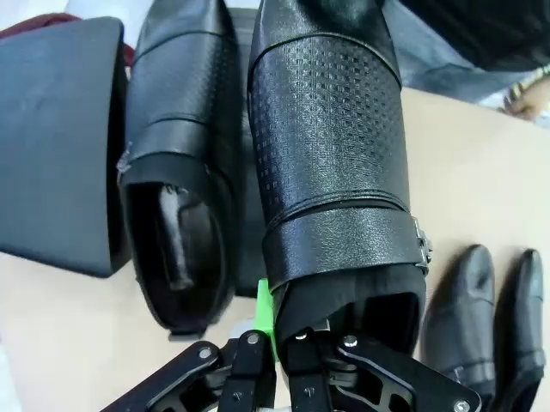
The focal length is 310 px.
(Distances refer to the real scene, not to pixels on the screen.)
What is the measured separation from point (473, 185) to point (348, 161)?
1.076 feet

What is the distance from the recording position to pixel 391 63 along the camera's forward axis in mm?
126

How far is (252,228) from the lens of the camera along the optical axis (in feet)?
0.872

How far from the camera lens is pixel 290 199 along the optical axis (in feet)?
0.367

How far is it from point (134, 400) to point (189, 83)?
0.173m

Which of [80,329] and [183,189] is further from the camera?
[80,329]

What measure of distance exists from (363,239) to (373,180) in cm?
2.3

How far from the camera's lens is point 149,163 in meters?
0.157

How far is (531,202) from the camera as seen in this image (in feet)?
1.140

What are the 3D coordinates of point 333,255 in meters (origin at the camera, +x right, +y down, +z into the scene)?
(0.018, 0.014, 0.099)

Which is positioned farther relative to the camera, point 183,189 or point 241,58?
point 241,58

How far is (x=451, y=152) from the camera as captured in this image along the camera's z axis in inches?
13.56

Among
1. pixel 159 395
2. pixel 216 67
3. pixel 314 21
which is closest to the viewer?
pixel 159 395

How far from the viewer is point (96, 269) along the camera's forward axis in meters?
0.273

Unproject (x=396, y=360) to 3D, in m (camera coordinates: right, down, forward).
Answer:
(0.038, 0.048, 0.087)

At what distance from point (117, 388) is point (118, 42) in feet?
1.345

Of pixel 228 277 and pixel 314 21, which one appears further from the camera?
pixel 228 277

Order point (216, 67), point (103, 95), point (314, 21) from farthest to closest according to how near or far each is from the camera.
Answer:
point (103, 95)
point (216, 67)
point (314, 21)

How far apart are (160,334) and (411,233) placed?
327mm

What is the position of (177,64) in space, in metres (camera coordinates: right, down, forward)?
(-0.065, -0.097, 0.184)

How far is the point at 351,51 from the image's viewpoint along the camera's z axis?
0.116 metres

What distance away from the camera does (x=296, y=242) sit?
4.19 inches

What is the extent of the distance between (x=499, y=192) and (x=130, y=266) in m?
0.482
